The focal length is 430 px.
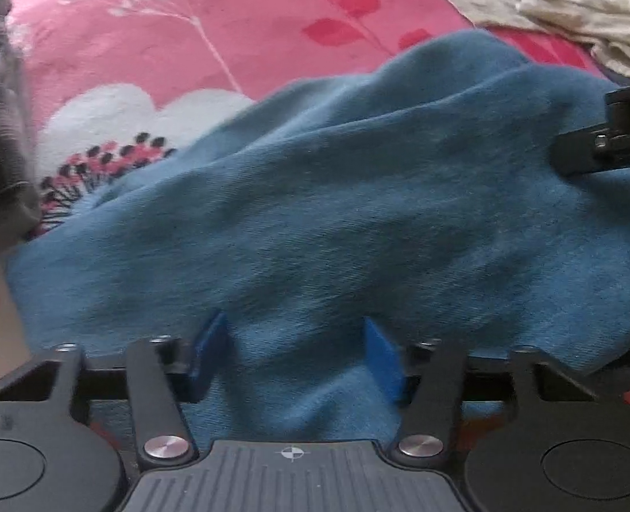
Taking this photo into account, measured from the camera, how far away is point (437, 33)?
33.9 centimetres

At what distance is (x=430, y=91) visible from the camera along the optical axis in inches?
7.05

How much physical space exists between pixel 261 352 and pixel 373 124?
90 millimetres

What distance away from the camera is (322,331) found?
13.4 cm

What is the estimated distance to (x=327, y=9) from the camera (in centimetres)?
35.0

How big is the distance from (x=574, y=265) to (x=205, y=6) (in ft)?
1.228

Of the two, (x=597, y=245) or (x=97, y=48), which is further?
(x=97, y=48)

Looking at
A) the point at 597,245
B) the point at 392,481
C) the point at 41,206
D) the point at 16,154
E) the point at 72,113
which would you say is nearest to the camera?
the point at 392,481

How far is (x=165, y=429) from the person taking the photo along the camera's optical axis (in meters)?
0.066

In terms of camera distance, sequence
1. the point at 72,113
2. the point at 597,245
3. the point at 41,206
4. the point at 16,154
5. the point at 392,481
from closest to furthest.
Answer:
the point at 392,481, the point at 597,245, the point at 16,154, the point at 41,206, the point at 72,113

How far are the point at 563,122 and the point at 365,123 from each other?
0.278ft

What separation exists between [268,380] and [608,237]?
135mm

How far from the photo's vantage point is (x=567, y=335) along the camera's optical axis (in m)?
0.126

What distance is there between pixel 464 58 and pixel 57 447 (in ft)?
0.696

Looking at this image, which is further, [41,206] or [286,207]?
[41,206]

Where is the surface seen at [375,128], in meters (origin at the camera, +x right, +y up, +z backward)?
(0.023, 0.047, -0.153)

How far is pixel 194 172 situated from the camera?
160 millimetres

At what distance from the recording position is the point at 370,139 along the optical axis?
0.153 meters

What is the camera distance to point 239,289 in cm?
14.1

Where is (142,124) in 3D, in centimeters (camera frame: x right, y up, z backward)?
(-12.1, 9.1, -27.7)

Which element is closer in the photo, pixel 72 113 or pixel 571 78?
pixel 571 78

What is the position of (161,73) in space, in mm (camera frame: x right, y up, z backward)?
(-120, 142, -303)

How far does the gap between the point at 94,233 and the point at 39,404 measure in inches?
4.25
